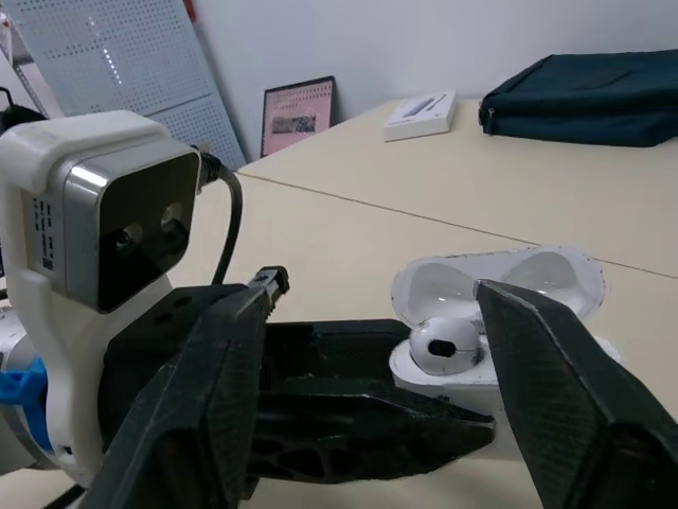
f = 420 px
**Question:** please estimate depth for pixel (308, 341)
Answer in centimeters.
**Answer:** approx. 12.7 centimeters

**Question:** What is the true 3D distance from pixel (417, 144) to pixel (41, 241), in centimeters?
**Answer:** approx. 53.7 centimeters

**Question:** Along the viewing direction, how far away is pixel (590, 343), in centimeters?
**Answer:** approx. 6.7 centimeters

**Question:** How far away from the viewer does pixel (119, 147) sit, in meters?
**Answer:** approx. 0.110 meters

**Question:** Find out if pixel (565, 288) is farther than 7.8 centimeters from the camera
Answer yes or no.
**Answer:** yes

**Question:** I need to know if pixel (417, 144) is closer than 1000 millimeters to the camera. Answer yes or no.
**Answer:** yes

